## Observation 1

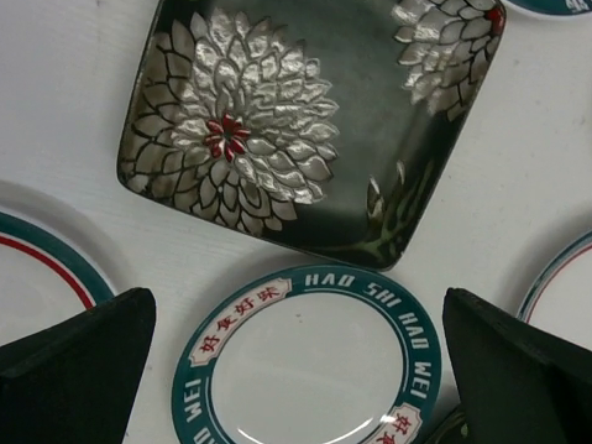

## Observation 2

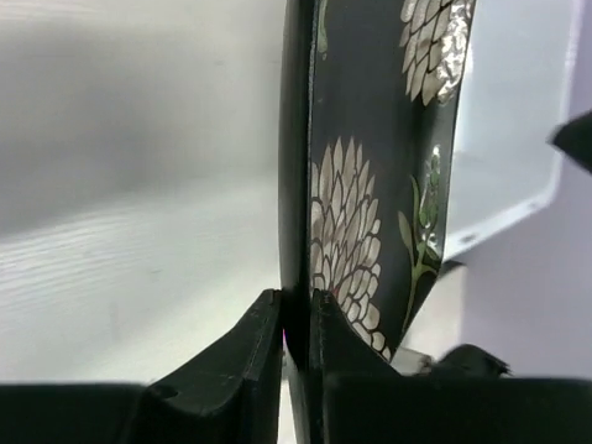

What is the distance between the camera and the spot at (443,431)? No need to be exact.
0.03 meters
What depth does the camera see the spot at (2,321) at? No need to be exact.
0.29 meters
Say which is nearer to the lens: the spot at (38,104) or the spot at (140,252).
The spot at (38,104)
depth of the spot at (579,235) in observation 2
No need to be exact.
0.70 meters
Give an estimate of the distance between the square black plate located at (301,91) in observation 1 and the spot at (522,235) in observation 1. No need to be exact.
0.21 meters
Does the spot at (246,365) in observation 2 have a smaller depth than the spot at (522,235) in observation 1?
Yes
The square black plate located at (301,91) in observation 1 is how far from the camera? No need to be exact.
0.30 meters
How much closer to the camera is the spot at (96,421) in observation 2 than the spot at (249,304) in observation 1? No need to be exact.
0.29 meters
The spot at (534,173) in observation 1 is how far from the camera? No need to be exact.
0.36 meters
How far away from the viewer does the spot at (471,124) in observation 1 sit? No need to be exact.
0.34 meters
